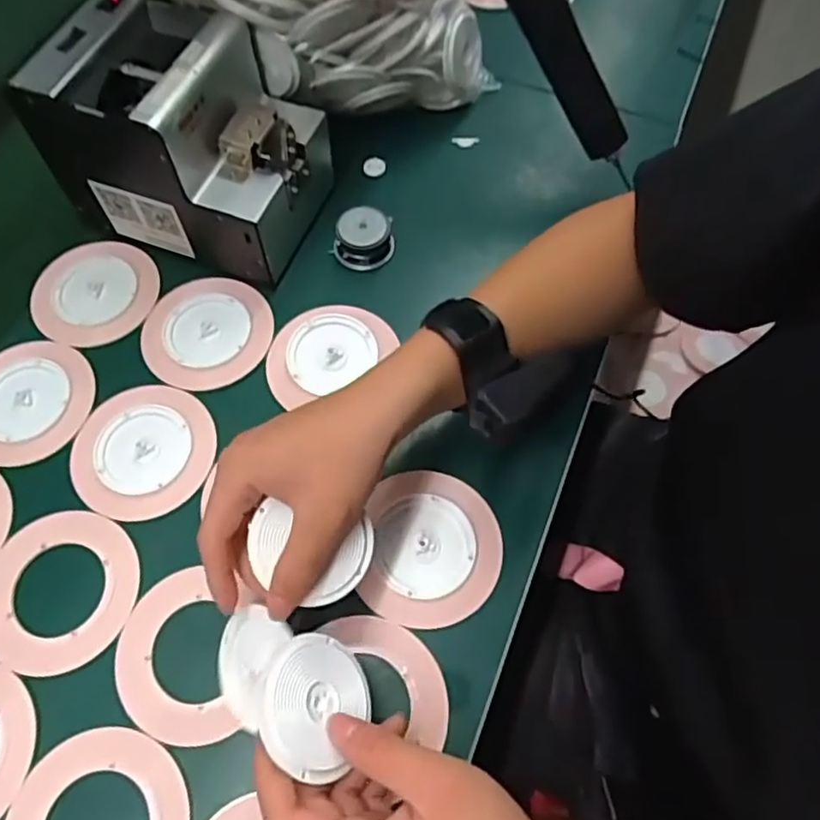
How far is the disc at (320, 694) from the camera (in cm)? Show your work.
Edge pixels: (314, 632), (314, 785)
True span ≈ 7.8 cm
Span in the image = 785 - 632 = 153 px
Focal length ≈ 650 px
Distance = focal length · true span / span in the image = 650 · 7.8 / 153 = 33.1 cm
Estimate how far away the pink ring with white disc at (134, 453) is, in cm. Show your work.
Edge pixels: (70, 452), (216, 452)
True span ≈ 10.4 cm
Span in the image = 216 - 70 = 146 px
Distance = focal length · true span / span in the image = 650 · 10.4 / 146 = 46.3 cm
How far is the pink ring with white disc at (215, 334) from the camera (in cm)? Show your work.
Edge pixels: (141, 332), (274, 332)
True span ≈ 10.3 cm
Span in the image = 274 - 141 = 133 px
Distance = focal length · true span / span in the image = 650 · 10.3 / 133 = 50.3 cm
